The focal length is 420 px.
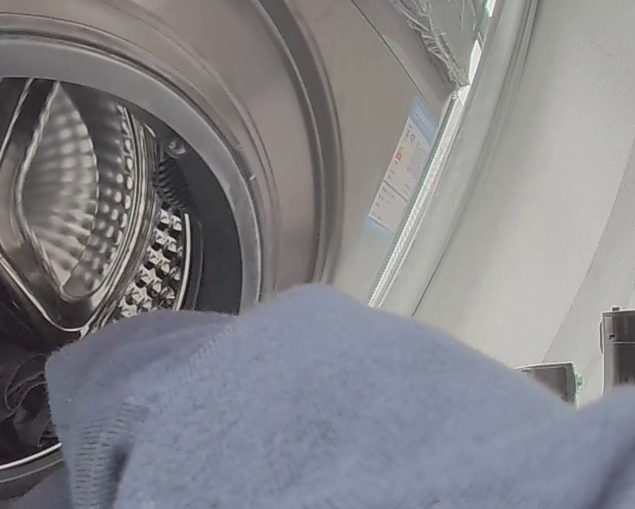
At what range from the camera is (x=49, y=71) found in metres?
0.126

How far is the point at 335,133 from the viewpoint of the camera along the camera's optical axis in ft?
0.892

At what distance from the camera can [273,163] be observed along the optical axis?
0.806 feet

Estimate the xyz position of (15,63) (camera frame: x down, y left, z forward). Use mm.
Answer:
(-71, 97, 115)

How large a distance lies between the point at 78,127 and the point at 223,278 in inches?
11.43

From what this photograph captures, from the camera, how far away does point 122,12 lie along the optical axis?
0.146 meters

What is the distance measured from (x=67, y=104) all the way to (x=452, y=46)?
374mm

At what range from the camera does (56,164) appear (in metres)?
0.404

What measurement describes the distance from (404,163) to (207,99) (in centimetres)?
20.4

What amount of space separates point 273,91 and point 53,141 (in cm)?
30.7

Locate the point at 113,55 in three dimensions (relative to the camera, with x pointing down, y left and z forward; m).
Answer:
(-0.080, 0.073, 0.144)

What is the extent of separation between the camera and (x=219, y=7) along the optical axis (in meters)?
0.179

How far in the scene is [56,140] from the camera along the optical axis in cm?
39.5

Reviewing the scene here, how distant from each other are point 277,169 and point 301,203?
0.116 feet

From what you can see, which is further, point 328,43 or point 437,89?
point 437,89

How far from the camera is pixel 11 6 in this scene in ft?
0.365

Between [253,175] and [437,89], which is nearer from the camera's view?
[253,175]

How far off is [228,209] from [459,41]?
0.846 feet

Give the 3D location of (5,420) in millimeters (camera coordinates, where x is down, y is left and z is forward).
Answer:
(131, 239, 254)

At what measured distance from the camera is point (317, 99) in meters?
0.249
